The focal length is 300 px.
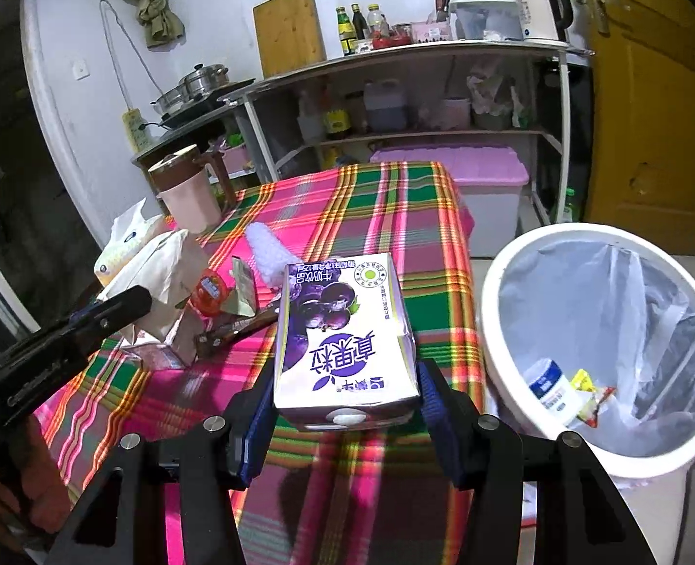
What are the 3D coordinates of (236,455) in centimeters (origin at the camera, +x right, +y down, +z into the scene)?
(-3.0, 4.6, 6.6)

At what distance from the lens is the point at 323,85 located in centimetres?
100.2

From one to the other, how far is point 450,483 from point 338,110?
1234 mm

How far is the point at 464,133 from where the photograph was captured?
0.978 meters

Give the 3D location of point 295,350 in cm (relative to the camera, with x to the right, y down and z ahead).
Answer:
(-1.9, 2.5, 10.7)

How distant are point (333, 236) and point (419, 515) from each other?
271 mm

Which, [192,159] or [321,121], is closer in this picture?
[192,159]

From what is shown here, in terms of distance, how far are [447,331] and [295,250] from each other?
0.624ft

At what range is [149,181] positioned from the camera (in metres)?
1.200

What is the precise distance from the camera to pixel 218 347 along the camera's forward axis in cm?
23.4

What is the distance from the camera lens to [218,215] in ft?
1.457

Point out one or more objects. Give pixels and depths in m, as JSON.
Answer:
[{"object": "small red jelly cup", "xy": [212, 290], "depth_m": 0.264}, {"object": "purple grape milk-drink carton", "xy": [346, 324], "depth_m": 0.114}, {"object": "blue label", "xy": [548, 383], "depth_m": 0.226}, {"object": "white trash bin", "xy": [496, 353], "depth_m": 0.160}, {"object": "brown wrapper", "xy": [234, 329], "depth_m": 0.233}]

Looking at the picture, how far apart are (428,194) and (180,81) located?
1270 millimetres

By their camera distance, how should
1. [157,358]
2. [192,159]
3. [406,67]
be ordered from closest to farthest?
[157,358] → [192,159] → [406,67]

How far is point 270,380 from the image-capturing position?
10.0 centimetres

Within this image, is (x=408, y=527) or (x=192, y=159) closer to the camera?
(x=408, y=527)

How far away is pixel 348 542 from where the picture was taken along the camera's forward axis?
106 millimetres

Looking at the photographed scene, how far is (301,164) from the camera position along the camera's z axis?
1232 mm
